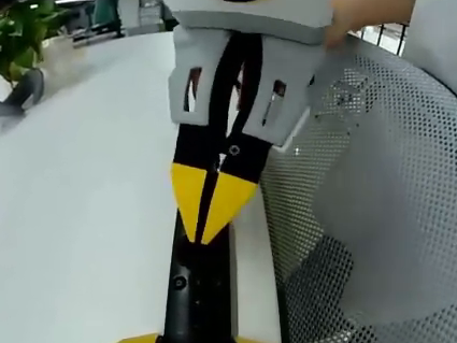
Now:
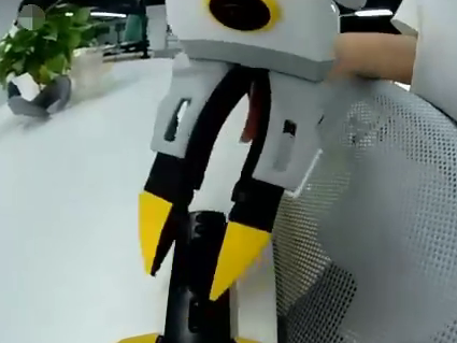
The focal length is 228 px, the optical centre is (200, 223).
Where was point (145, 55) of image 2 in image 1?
[119, 34]
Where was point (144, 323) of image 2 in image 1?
[147, 318]
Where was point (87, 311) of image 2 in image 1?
[88, 313]
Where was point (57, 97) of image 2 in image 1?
[30, 92]
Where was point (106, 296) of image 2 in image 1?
[105, 294]
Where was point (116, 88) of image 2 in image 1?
[91, 72]
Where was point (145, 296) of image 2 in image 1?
[144, 289]
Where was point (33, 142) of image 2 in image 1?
[12, 142]
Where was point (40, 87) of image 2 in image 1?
[12, 85]
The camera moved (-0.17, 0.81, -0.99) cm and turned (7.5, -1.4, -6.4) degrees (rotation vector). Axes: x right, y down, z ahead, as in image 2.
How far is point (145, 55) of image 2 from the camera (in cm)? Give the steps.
Match in image 1: (119, 34)
Lens distortion: too large to triangulate
Depth ≈ 143.1 cm
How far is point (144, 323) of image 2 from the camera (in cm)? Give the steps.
Match in image 1: (147, 318)
Lens distortion: too large to triangulate
Depth ≈ 13.5 cm
